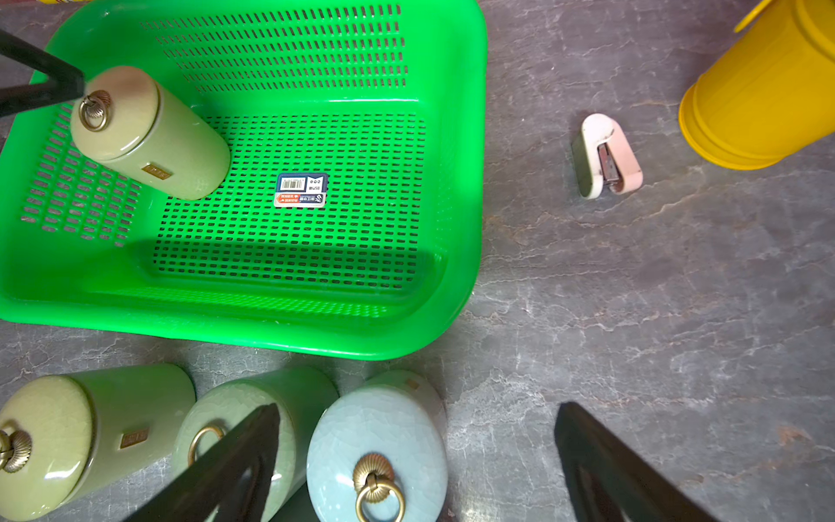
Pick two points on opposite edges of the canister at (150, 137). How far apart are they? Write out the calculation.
Physical size: about 7.8 cm
Edges: (121, 174), (180, 100)
Size in the image = sqrt((180 - 121)^2 + (174 - 100)^2) = 95 px
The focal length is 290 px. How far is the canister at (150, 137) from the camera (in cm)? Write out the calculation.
Depth = focal length * physical size / size in the image = 290 * 7.8 / 95 = 23.8 cm
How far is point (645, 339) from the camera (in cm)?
23.6
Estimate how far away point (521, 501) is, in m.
0.223
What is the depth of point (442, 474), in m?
0.158
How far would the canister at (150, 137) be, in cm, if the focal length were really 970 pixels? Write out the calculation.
Depth = focal length * physical size / size in the image = 970 * 7.8 / 95 = 79.6 cm
